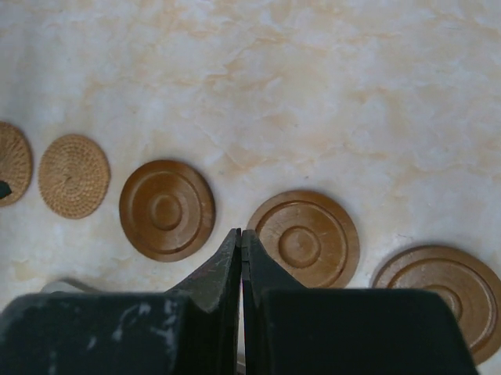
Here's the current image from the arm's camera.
- How far is the woven coaster seen at x=73, y=171 from the end of the gripper fingers in centimeters? Answer in JSON.
- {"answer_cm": 29.3}
- Should the end effector go left or right so it's aligned with the wooden coaster seen at x=305, y=230? Answer in JSON.
- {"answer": "right"}
- If we only count the gripper's forward direction, how far is the wooden coaster seen at x=305, y=230 from the fingertips in centimeters? Answer in JSON.
- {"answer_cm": 7.9}
